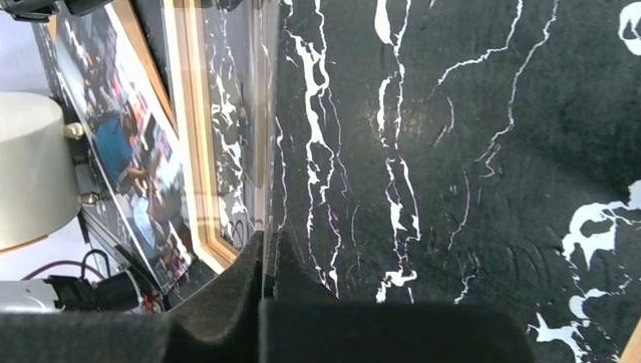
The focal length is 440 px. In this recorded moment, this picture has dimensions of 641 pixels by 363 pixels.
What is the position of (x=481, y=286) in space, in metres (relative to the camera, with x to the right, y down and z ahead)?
(0.076, 0.050, 0.210)

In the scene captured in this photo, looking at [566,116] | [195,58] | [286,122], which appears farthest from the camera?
[195,58]

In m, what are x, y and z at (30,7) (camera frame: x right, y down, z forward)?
(-0.204, -0.123, 0.292)

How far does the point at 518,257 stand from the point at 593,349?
0.04m

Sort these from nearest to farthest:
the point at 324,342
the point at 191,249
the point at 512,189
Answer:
1. the point at 324,342
2. the point at 512,189
3. the point at 191,249

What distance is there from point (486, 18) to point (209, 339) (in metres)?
0.17

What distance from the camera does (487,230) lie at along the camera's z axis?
200mm

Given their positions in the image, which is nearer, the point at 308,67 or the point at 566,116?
the point at 566,116

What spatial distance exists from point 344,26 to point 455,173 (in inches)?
3.65

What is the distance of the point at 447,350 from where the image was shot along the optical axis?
0.105 ft

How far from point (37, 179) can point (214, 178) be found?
1.333 feet

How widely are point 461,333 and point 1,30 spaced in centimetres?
91.2

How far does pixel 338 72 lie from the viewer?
0.24m

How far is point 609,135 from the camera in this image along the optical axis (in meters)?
0.15

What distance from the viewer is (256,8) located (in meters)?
0.27

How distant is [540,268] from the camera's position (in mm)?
186

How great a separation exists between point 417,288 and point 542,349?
2.56 inches

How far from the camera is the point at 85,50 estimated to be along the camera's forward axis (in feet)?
1.71

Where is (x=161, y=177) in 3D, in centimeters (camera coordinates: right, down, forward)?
(-17.2, -0.4, 45.7)

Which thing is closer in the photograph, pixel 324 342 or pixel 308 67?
pixel 324 342

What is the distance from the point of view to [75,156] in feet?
2.37

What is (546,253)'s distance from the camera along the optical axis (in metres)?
0.18

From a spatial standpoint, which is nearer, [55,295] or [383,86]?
[383,86]
